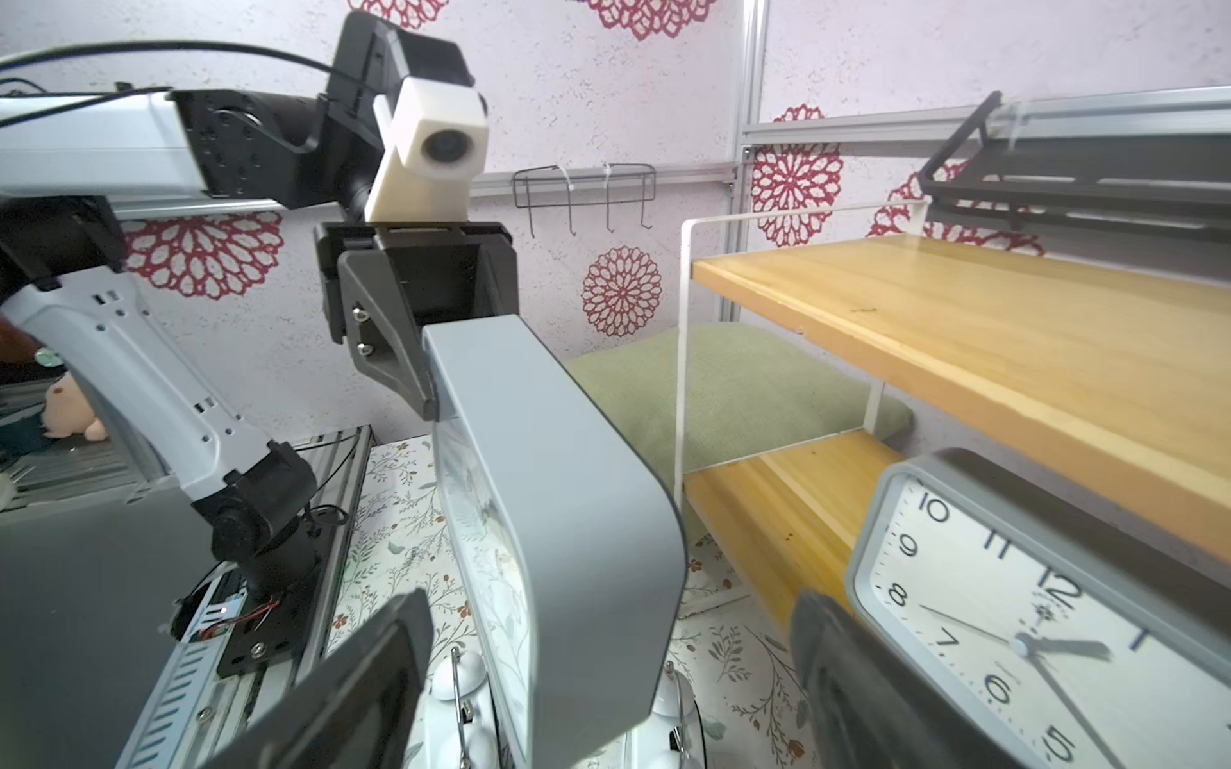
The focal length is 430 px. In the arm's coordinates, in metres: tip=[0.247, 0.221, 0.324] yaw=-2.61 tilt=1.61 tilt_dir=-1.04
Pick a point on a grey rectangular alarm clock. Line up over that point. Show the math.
Grey rectangular alarm clock: at (1066, 634)
Going straight down, the gripper lands at: (613, 621)
Error right in the picture: about 0.181 m
Error up in the picture: about 0.053 m (measured parallel to the ground, though from here the point appears below the landing spot)
Picture right, in the arm's axes = (cos(yaw), sin(yaw)) = (cos(-2.61), sin(-2.61)) = (-0.862, -0.507)
Picture up, in the arm's axes = (-sin(yaw), cos(yaw)) = (0.507, -0.862)
Move = error right * picture right + error up * picture up = 0.181 * (-0.862, -0.507) + 0.053 * (0.507, -0.862) = (-0.129, -0.137) m
Target = tip + move = (0.247, 0.221) + (-0.129, -0.137) = (0.118, 0.084) m
Length of the move = sqrt((-0.129)^2 + (-0.137)^2) = 0.188 m
Lined up to begin with (within 0.02 m)? 0.188 >= 0.02, so no
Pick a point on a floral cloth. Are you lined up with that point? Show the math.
Floral cloth: at (728, 650)
Going straight down, the gripper lands at: (613, 621)
Error right in the picture: about 0.101 m
Error up in the picture: about 0.207 m (measured parallel to the ground, though from here the point appears below the landing spot)
Picture right, in the arm's axes = (cos(yaw), sin(yaw)) = (cos(-2.61), sin(-2.61)) = (-0.862, -0.507)
Picture up, in the arm's axes = (-sin(yaw), cos(yaw)) = (0.507, -0.862)
Move = error right * picture right + error up * picture up = 0.101 * (-0.862, -0.507) + 0.207 * (0.507, -0.862) = (0.018, -0.230) m
Target = tip + move = (0.247, 0.221) + (0.018, -0.230) = (0.265, -0.009) m
Length of the move = sqrt(0.018^2 + (-0.230)^2) = 0.231 m
Lined up (within 0.02 m)? 0.231 >= 0.02, so no
